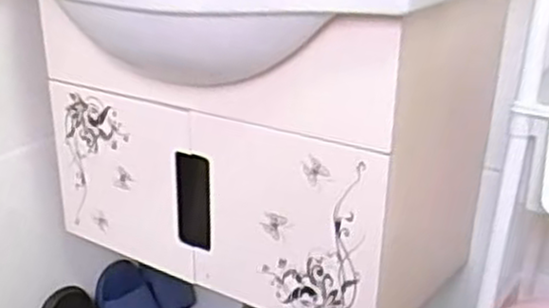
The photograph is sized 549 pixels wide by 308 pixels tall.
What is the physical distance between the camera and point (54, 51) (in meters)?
1.017

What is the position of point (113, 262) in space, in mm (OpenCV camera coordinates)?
(-283, 191, 1286)

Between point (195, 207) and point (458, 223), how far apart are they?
343 mm

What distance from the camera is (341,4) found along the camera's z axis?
0.730 m

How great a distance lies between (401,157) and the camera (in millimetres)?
872

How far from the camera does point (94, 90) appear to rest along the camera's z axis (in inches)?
39.56

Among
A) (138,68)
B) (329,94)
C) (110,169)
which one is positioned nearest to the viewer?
(329,94)

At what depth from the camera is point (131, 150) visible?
100.2 cm

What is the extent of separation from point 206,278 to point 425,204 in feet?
0.976

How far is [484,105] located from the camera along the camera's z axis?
967 millimetres

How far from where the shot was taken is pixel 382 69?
2.494 ft

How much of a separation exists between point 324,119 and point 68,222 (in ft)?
1.635

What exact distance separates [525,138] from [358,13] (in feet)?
0.621

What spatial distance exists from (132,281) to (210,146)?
1.570 feet

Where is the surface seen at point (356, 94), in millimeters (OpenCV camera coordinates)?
(80, -59, 785)

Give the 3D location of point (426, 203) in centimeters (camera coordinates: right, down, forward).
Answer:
(17.5, 6.0, 90.8)

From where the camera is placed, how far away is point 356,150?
804 millimetres

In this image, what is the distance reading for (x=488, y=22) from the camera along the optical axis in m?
0.907

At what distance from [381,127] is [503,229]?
15.2cm

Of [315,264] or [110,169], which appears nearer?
[315,264]

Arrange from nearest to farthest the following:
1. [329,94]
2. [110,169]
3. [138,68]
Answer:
[329,94]
[138,68]
[110,169]

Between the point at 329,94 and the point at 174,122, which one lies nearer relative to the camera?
the point at 329,94
